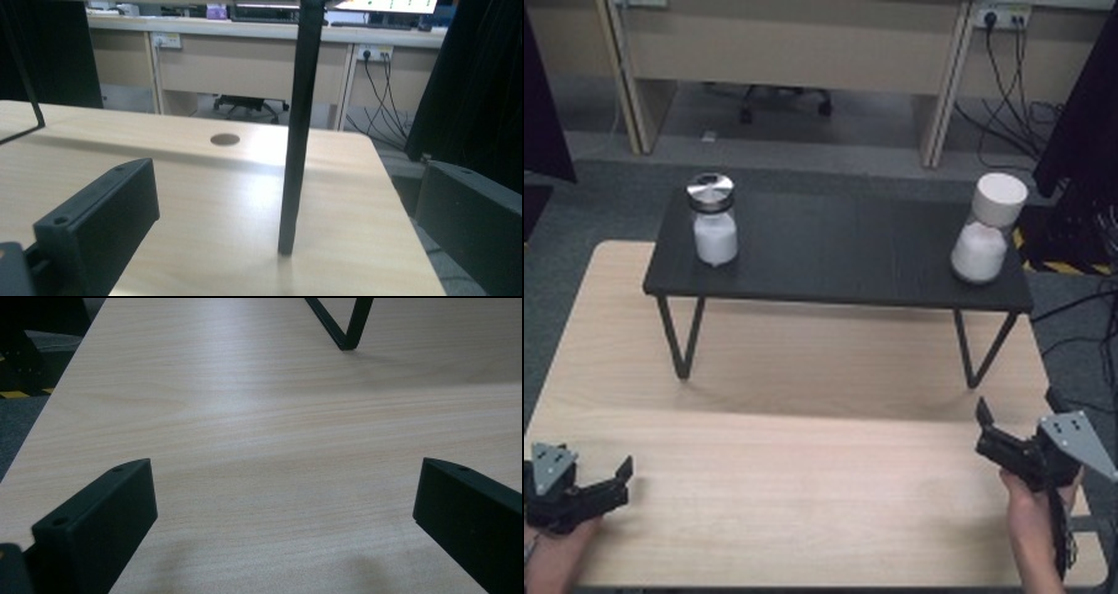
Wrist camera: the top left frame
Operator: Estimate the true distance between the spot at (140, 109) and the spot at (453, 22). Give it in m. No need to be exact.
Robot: Roughly 2.3 m
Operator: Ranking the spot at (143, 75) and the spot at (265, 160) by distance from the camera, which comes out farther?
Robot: The spot at (143, 75)
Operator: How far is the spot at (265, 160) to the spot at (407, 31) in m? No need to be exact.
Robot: Roughly 1.5 m
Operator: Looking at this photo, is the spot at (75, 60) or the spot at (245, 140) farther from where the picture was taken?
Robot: The spot at (75, 60)
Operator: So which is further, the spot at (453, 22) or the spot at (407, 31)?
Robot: The spot at (407, 31)
